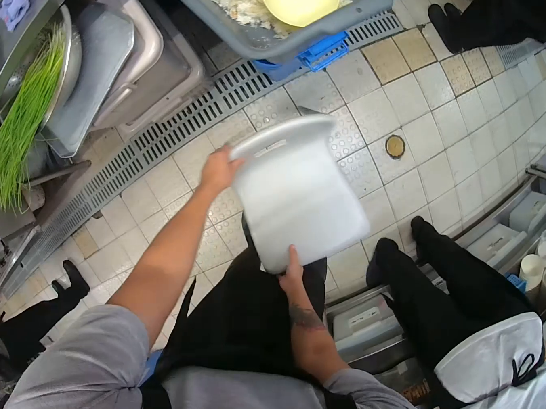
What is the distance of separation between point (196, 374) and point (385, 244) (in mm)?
1154

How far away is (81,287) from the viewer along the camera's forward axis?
54.59 inches

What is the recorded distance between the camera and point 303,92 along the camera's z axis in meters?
1.011

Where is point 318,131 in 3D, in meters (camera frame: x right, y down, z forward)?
(0.117, -0.183, 0.604)

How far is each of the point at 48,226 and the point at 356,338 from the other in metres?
2.156

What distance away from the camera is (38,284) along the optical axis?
1.658 m

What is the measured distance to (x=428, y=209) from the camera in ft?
3.719

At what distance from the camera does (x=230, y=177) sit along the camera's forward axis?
0.516 meters

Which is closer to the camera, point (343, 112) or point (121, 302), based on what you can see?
point (121, 302)

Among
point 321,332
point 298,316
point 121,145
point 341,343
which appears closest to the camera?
point 321,332

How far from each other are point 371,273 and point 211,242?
87.4 cm

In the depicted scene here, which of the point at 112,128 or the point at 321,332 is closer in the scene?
the point at 321,332

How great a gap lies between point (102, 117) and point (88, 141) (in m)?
0.992

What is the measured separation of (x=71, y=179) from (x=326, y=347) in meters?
1.627

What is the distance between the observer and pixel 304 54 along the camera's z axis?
50.1 centimetres

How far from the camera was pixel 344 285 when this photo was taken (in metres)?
1.293

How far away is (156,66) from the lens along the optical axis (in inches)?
25.62

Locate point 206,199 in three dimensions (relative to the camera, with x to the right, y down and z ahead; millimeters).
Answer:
(-120, -10, 437)

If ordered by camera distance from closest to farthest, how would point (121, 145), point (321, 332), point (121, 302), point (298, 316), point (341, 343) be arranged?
1. point (121, 302)
2. point (321, 332)
3. point (298, 316)
4. point (341, 343)
5. point (121, 145)

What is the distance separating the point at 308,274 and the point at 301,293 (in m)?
0.169

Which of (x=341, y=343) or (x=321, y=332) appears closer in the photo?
(x=321, y=332)

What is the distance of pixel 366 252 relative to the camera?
124.1 cm

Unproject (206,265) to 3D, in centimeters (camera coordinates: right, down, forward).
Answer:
(-36.2, 33.6, 130.9)
